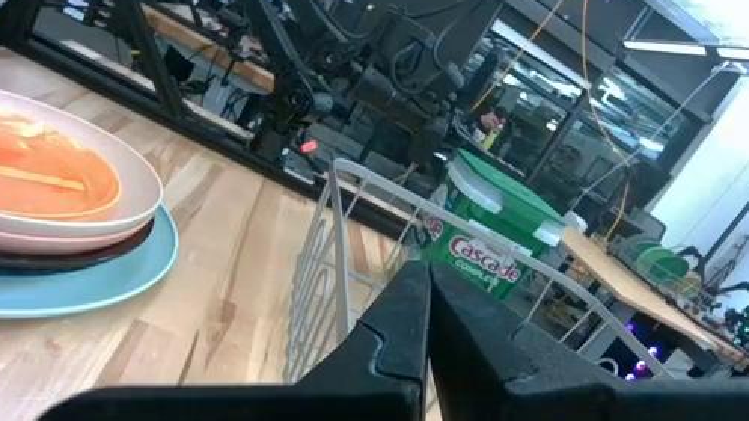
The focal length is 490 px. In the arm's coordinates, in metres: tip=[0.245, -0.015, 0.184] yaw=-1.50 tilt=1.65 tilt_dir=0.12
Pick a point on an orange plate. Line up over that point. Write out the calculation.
Orange plate: at (9, 175)
Where the gripper would land: below the picture
Gap right in the picture ≈ -0.237 m
Gap up in the picture ≈ 0.257 m
Picture right, in the arm's axes = (cos(yaw), sin(yaw)) = (cos(-1.50), sin(-1.50)) = (0.071, -0.997)
Picture up, in the arm's axes = (-sin(yaw), cos(yaw)) = (0.997, 0.071)
Move = gap right × picture right + gap up × picture up = -0.237 × (0.071, -0.997) + 0.257 × (0.997, 0.071) = (0.239, 0.255) m
Goal = tip + move = (0.245, -0.015) + (0.239, 0.255) = (0.484, 0.240) m
Distance to move = √(0.239² + 0.255²) = 0.349 m
Lined up to begin with (within 0.02 m)? 0.349 ≥ 0.02, so no
